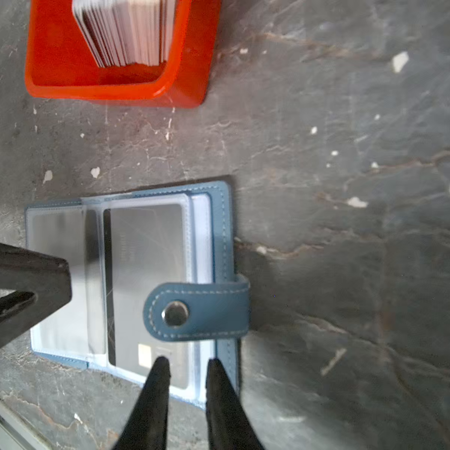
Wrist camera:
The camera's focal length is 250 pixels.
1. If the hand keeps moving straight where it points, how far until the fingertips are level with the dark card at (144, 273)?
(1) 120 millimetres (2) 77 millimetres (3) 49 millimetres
(3) 49 millimetres
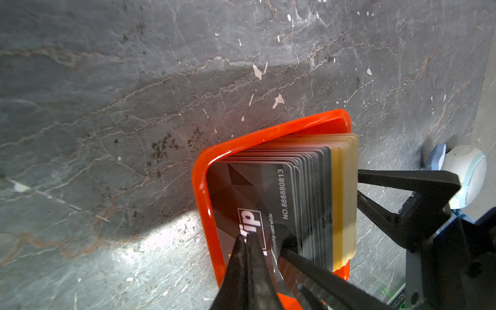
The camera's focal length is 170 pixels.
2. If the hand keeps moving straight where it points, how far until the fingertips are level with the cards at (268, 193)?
9 millimetres
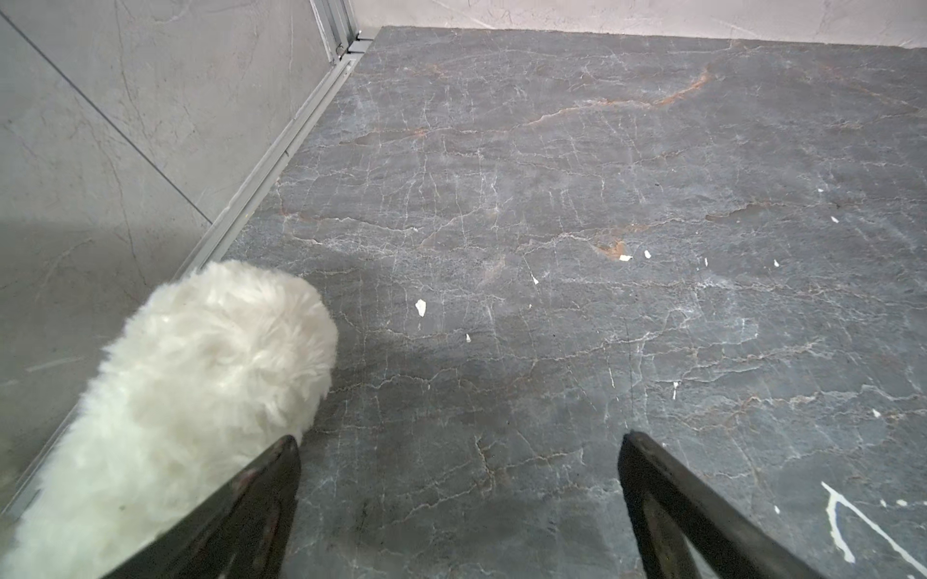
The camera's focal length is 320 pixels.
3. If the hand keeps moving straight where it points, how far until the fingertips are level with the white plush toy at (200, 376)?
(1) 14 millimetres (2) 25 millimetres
(1) 14 millimetres
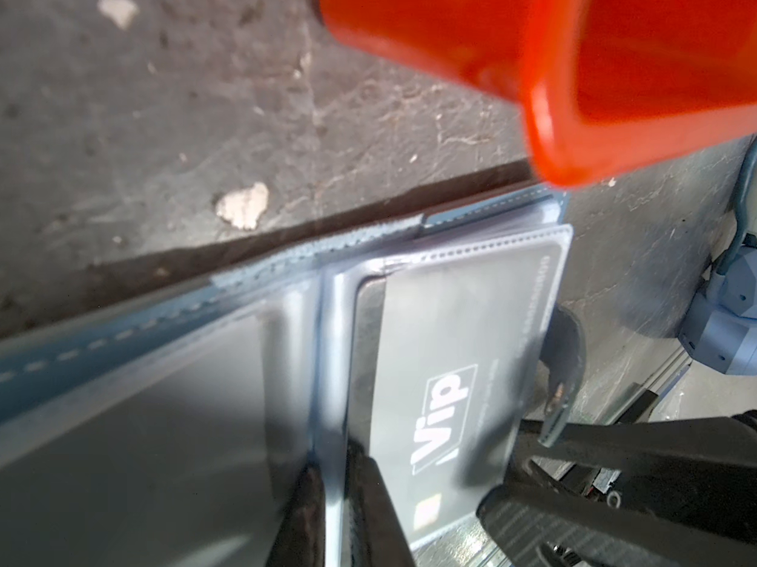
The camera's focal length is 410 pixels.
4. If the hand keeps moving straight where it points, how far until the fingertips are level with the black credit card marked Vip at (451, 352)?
13 millimetres
